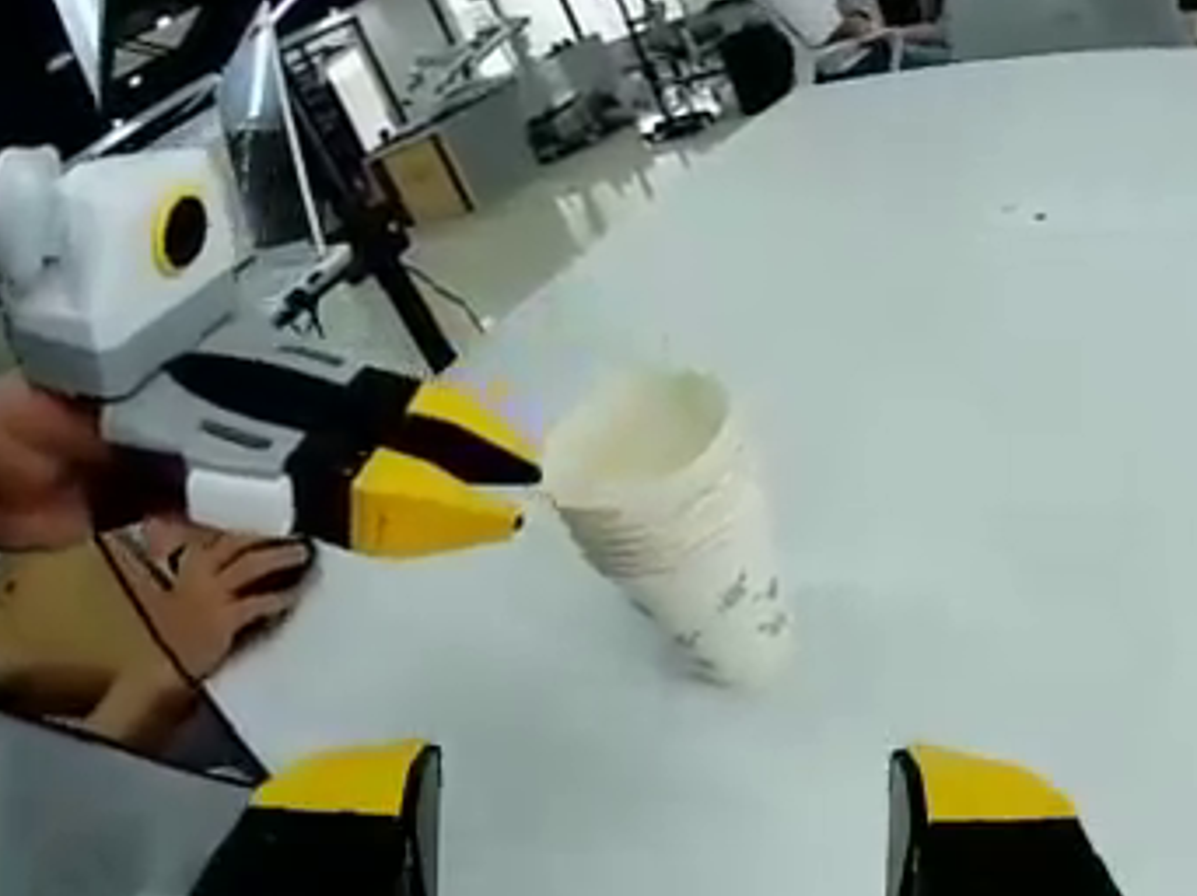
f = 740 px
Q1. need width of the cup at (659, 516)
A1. Approximately 0.06m.

